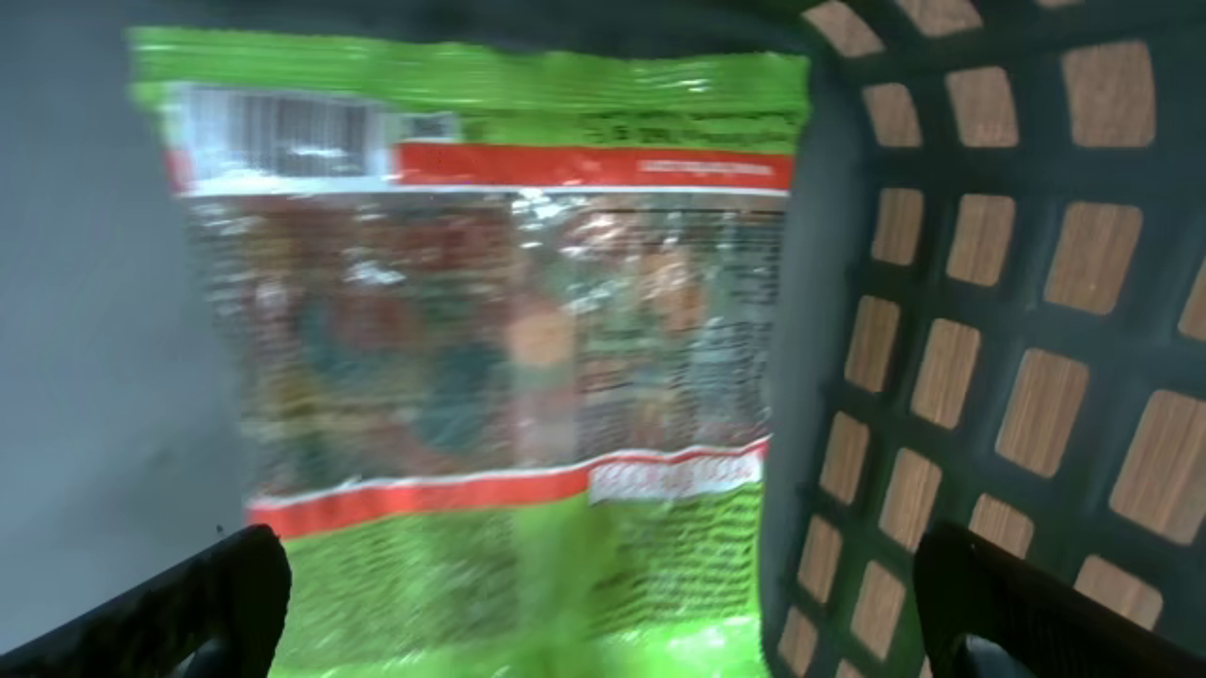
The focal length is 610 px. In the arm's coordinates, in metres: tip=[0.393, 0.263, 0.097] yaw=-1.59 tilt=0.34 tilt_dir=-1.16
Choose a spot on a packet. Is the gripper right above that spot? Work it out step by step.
Packet: at (487, 217)
Going straight down, the gripper lands at: (534, 421)
Error right in the picture ≈ -0.008 m
Error up in the picture ≈ 0.047 m
Picture right, in the arm's axes = (cos(yaw), sin(yaw)) = (cos(-1.59), sin(-1.59)) = (-0.019, -1.000)
Picture up, in the arm's axes = (-sin(yaw), cos(yaw)) = (1.000, -0.019)
Move = error right × picture right + error up × picture up = -0.008 × (-0.019, -1.000) + 0.047 × (1.000, -0.019) = (0.047, 0.007) m
New position = tip + move = (0.393, 0.263) + (0.047, 0.007) = (0.440, 0.270) m
Distance to move = √(0.047² + 0.007²) = 0.048 m
Lined up (within 0.02 m)? 0.048 ≥ 0.02, so no
